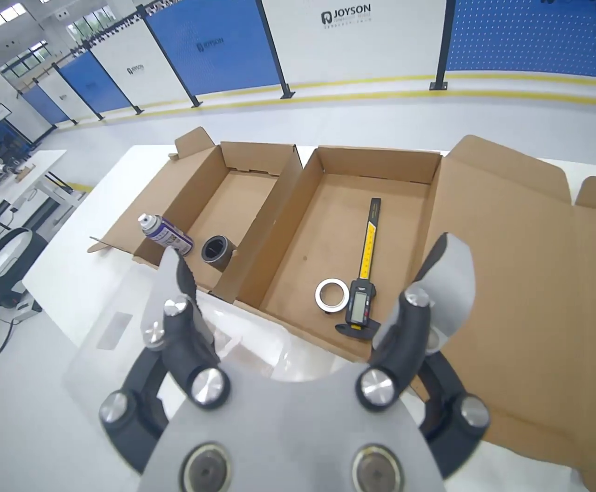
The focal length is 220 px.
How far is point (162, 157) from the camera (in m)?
0.720
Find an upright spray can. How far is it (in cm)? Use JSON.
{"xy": [162, 230], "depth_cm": 39.9}
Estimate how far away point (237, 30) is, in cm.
203.5
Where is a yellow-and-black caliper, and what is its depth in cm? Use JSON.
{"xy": [366, 270], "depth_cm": 33.2}
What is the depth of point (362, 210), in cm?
39.6
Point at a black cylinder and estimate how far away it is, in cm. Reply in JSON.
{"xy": [217, 251], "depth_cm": 38.1}
